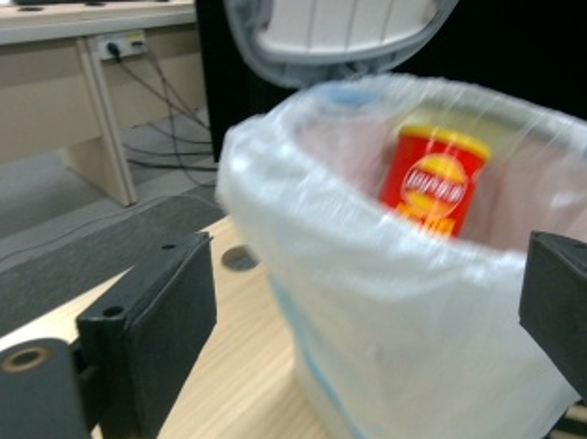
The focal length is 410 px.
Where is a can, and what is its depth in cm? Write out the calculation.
Position in the image: (440, 159)
Edges: (393, 161), (472, 193)
Apparent size = sqrt((472 - 393)**2 + (193 - 161)**2) = 85 px
True size ~ 6.2 cm
Distance from the camera = focal length * true size / apparent size = 410 * 6.2 / 85 = 29.9 cm
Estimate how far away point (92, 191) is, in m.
1.785
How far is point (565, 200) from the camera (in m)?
0.274
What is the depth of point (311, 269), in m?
0.180
